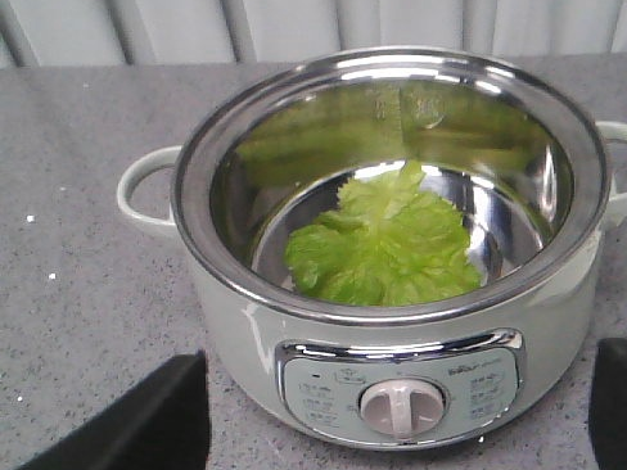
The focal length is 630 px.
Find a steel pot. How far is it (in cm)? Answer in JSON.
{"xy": [400, 391], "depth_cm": 28.2}
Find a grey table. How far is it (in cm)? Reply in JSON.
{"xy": [77, 281], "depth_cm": 47.9}
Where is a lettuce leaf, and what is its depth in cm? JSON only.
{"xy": [387, 247], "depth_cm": 39.1}
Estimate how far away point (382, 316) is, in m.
0.269
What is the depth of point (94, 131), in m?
0.624
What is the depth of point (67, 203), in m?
0.548
